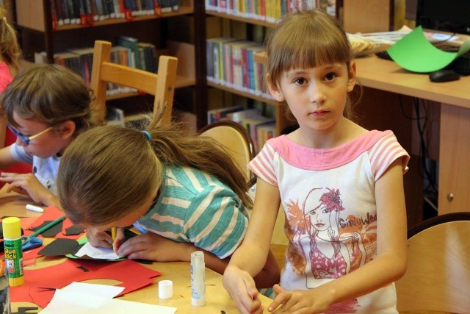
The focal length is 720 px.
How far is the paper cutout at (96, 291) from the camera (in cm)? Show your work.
Opposite edges: (64, 286), (120, 293)
Actual size parallel to the image plane ≈ 10.9 cm
Size in the image = √((120 − 64)² + (293 − 286)²) = 56 px
Distance from the camera = focal length × actual size / size in the image = 720 × 10.9 / 56 = 140.1 cm
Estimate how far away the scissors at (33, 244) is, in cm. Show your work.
Opposite edges: (21, 245), (42, 241)
Actual size parallel to the image plane ≈ 4.8 cm
Size in the image = √((42 − 21)² + (245 − 241)²) = 21 px
Distance from the camera = focal length × actual size / size in the image = 720 × 4.8 / 21 = 164.6 cm
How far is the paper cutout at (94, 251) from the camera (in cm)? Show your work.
Opposite edges: (76, 253), (120, 257)
Actual size parallel to the image plane ≈ 9.5 cm
Size in the image = √((120 − 76)² + (257 − 253)²) = 44 px
Distance from the camera = focal length × actual size / size in the image = 720 × 9.5 / 44 = 155.5 cm
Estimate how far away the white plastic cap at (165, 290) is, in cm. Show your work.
Opposite edges: (165, 279), (165, 299)
Actual size parallel to the image plane ≈ 3.6 cm
Size in the image = 299 − 279 = 20 px
Distance from the camera = focal length × actual size / size in the image = 720 × 3.6 / 20 = 129.6 cm
